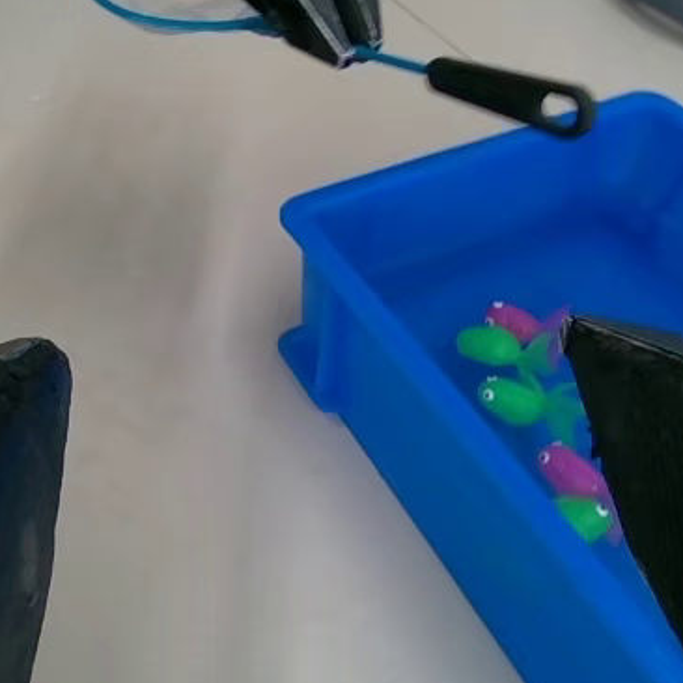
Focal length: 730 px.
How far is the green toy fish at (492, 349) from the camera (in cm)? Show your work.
True span ≈ 3.7 cm
Endpoints: (455, 344), (553, 358)
Span in the image = √((553 - 455)² + (358 - 344)²) = 99 px
Depth = focal length · true span / span in the image = 730 · 3.7 / 99 = 27.3 cm
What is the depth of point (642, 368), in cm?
8.0
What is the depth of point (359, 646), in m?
0.23
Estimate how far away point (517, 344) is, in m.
0.29
